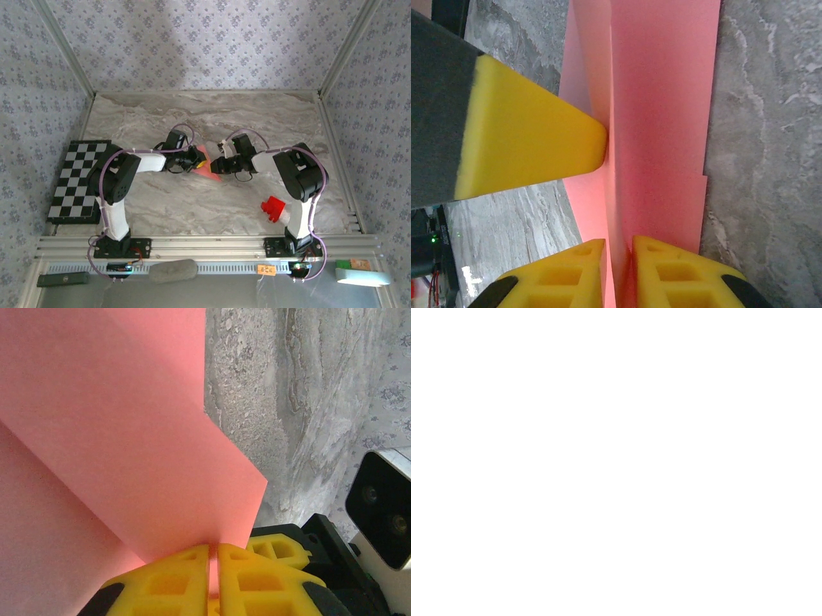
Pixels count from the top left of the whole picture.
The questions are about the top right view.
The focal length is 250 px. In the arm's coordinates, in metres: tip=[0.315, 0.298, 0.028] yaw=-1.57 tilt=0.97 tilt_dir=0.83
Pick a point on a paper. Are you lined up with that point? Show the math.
Paper: pixel (661, 115)
Spot straight below the gripper: (621, 248)
Gap right in the picture ≈ 0.016 m
Gap up in the picture ≈ 0.049 m
Picture right, in the arm's axes = (cos(yaw), sin(yaw)) = (cos(-1.57), sin(-1.57)) = (0.001, -1.000)
Picture up, in the arm's axes = (-sin(yaw), cos(yaw)) = (1.000, 0.001)
Move = gap right × picture right + gap up × picture up = 0.016 × (0.001, -1.000) + 0.049 × (1.000, 0.001) = (0.049, -0.016) m
Goal = tip + move = (0.315, 0.298) + (0.049, -0.016) = (0.364, 0.282) m
Length of the move = √(0.049² + (-0.016)²) = 0.052 m
Lined up (within 0.02 m)? 0.052 ≥ 0.02, so no
